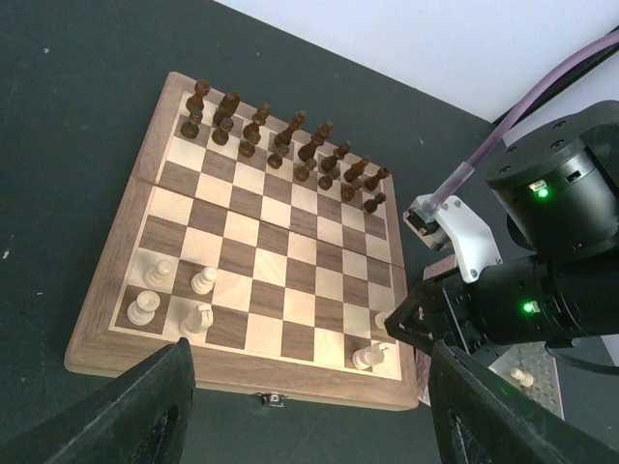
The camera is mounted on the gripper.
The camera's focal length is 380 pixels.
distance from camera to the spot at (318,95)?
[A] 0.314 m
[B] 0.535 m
B
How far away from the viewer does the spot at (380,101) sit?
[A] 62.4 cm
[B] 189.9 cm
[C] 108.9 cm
A
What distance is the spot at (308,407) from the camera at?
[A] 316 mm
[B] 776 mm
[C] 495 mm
A
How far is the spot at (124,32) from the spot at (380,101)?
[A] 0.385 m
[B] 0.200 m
A
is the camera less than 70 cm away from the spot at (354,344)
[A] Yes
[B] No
A
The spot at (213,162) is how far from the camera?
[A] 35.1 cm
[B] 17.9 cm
A
